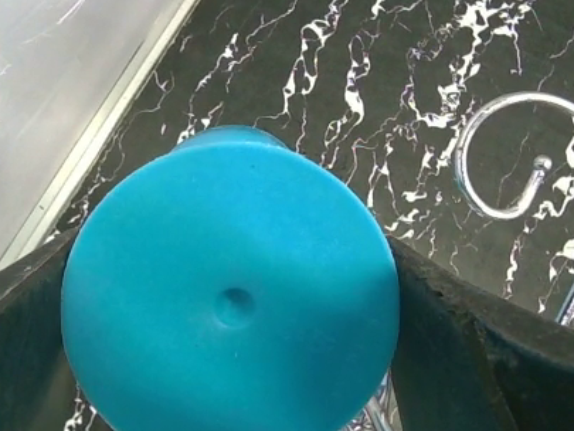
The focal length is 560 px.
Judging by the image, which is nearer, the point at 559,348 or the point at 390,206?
the point at 559,348

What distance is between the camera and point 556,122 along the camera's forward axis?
1.818ft

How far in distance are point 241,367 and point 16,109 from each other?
1.031ft

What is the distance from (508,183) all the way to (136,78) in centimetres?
36.1

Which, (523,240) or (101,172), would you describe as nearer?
(101,172)

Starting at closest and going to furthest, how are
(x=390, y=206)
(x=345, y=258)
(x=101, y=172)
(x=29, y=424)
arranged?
(x=29, y=424), (x=345, y=258), (x=101, y=172), (x=390, y=206)

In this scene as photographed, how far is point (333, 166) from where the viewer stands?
51.4cm

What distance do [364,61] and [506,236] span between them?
0.209 metres

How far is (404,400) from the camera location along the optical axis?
12.5 cm

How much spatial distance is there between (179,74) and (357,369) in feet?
1.401

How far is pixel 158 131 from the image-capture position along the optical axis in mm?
493

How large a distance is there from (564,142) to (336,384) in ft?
1.680

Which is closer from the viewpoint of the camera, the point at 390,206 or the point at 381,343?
the point at 381,343

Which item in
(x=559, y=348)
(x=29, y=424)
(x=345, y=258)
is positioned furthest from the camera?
(x=345, y=258)

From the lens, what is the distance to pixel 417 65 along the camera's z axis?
53.8 cm

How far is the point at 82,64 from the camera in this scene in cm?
42.8

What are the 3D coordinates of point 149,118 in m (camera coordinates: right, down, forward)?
(-0.125, -0.088, 0.493)

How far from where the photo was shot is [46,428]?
0.111 metres

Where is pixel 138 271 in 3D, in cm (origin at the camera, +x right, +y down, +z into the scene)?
(-3.1, 1.2, 11.6)

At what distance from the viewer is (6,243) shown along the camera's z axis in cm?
46.8

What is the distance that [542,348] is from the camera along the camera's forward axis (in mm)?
79

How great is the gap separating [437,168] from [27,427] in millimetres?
476

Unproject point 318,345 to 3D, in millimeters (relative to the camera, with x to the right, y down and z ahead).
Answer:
(6, 28, 123)
